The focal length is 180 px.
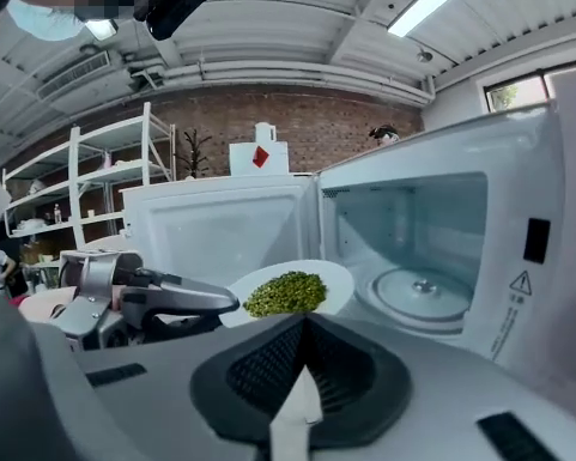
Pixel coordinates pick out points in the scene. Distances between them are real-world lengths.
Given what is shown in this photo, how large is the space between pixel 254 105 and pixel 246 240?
84.83 inches

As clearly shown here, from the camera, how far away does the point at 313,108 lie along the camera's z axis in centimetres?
194.8

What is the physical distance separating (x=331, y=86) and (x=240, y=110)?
118.7 centimetres

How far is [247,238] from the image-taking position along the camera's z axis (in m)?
0.310

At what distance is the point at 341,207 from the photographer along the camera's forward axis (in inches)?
13.57

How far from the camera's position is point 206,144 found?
185.2 centimetres

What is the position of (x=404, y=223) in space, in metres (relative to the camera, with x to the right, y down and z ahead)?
(0.284, -0.015, 0.392)

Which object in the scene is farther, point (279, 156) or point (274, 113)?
point (274, 113)

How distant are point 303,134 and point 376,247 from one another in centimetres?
199.5

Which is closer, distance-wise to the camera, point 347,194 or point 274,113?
point 347,194

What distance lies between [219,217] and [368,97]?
2.797 m

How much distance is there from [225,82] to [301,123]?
101.5 cm

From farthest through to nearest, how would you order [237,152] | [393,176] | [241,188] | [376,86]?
[376,86]
[237,152]
[241,188]
[393,176]

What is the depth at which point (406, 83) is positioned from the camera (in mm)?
1887

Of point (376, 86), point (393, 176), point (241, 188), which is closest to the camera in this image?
point (393, 176)

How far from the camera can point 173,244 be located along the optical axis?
0.277m

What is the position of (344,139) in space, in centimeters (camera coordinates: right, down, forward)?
(70.4, -116.2, 207.3)

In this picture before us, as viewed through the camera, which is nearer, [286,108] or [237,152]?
[237,152]

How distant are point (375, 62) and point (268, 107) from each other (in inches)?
62.01

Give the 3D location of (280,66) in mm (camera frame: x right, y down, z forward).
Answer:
(-113, -1694, 1474)

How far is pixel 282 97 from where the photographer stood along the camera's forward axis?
187.4 cm

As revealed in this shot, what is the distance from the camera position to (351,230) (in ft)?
1.196

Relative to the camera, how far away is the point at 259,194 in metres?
0.296
